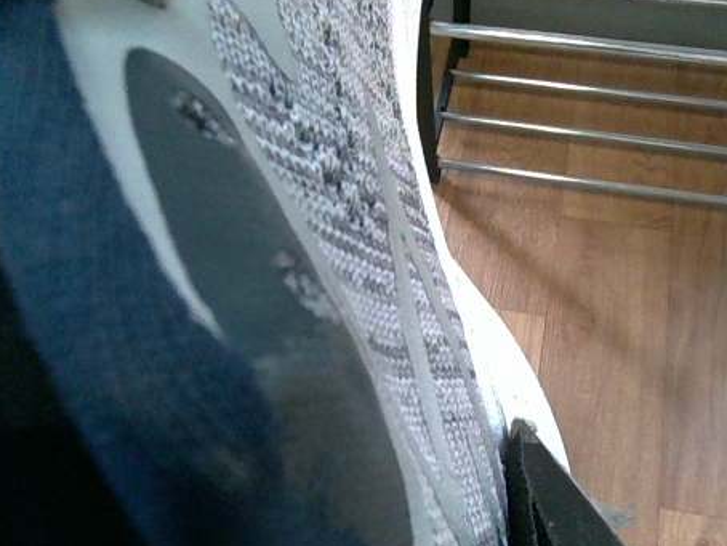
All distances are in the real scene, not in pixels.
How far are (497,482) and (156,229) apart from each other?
5.0cm

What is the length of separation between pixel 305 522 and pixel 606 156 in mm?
669

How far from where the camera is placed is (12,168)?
0.177 feet

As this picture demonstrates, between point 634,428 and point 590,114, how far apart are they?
1.127 feet

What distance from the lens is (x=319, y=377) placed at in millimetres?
60

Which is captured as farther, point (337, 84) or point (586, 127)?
point (586, 127)

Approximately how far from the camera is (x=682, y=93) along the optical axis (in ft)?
2.24

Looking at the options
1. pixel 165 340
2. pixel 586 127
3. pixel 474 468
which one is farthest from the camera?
pixel 586 127

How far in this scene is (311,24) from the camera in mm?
75

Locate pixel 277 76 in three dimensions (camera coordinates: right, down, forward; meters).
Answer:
(-0.009, -0.020, 0.069)

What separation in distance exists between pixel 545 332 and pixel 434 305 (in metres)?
0.53

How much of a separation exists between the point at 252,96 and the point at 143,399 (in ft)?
0.10

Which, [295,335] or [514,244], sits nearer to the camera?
[295,335]

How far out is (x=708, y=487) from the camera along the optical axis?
49.7cm

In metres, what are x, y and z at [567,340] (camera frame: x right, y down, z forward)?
(0.188, 0.062, 0.573)

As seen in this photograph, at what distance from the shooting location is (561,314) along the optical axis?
0.58 meters

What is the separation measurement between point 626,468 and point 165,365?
0.54 meters

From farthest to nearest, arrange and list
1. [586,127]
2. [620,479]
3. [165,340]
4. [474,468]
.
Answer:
[586,127], [620,479], [474,468], [165,340]

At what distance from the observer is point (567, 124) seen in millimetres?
682

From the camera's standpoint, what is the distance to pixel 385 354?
71 millimetres

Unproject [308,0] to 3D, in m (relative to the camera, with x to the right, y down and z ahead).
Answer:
(-0.006, -0.031, 0.076)

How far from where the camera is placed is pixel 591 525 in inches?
2.76

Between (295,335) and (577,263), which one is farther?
(577,263)
